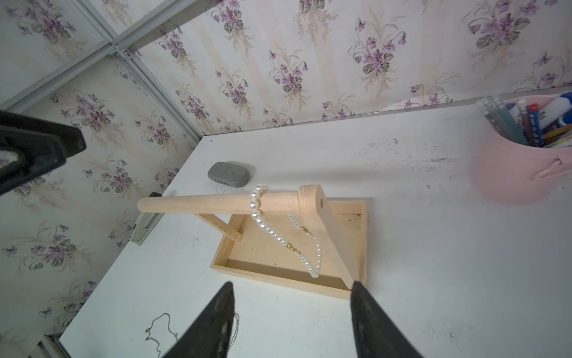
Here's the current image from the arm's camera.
With the gripper as reference, the jewelry display stand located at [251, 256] sits to the left.
Depth-wise, along the approach, the jewelry display stand lies in front of the fingers by 9.9 inches.
